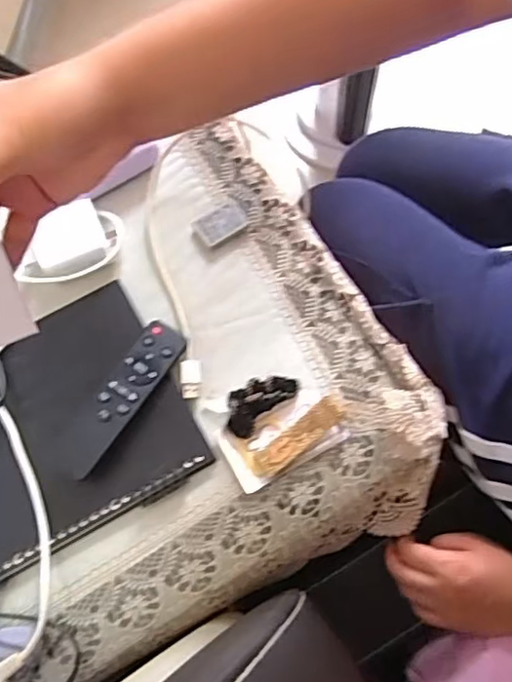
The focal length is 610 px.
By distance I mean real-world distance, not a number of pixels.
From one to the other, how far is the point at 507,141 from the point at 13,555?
1.883ft

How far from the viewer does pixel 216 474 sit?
0.485m

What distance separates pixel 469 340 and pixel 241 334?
7.37 inches

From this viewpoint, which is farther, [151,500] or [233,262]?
[233,262]

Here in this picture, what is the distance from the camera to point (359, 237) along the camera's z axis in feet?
1.821

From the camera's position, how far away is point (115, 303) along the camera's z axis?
54.1 cm

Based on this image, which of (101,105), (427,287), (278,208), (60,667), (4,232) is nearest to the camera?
(101,105)

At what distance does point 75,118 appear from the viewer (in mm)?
304

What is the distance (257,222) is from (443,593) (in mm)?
355

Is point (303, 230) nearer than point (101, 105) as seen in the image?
No

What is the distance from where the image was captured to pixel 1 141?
0.283 metres

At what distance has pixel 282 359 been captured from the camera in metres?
0.516

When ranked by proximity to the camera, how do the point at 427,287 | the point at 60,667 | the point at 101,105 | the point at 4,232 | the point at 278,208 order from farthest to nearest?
the point at 278,208 → the point at 427,287 → the point at 60,667 → the point at 4,232 → the point at 101,105

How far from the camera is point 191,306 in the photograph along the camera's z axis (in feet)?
1.760

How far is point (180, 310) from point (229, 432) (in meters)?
0.120

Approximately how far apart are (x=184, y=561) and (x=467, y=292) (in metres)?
0.316

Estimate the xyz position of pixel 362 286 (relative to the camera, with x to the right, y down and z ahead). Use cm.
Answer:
(9.2, -4.3, 53.0)

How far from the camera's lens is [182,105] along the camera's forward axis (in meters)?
0.345

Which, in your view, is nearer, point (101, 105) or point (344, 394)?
point (101, 105)

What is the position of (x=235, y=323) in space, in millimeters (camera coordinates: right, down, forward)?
(-17, -11, 532)

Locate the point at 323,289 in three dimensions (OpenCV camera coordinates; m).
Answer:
(0.059, -0.041, 0.536)

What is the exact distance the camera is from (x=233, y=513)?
18.73 inches

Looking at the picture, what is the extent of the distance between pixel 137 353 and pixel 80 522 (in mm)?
143
